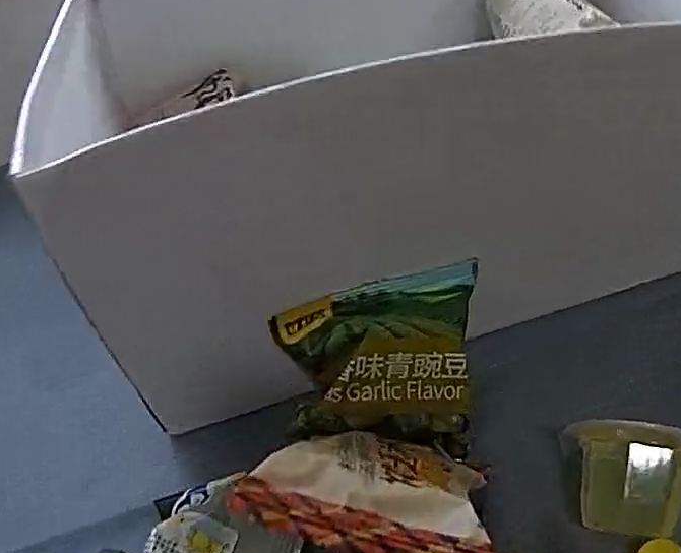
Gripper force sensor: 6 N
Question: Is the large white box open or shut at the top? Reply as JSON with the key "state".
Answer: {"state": "open"}

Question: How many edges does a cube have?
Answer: A cube has 12 edges.

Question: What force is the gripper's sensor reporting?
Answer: 6 N

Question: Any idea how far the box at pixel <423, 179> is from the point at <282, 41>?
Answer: That's roughly 0.199 m.

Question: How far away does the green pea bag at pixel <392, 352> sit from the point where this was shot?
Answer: Roughly 0.190 m.

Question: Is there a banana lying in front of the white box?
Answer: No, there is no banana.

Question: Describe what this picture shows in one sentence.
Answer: Several snack packets, including a green garlic-flavor one, and a small translucent cup lie on a dark grey surface in front of a white box with more items inside.

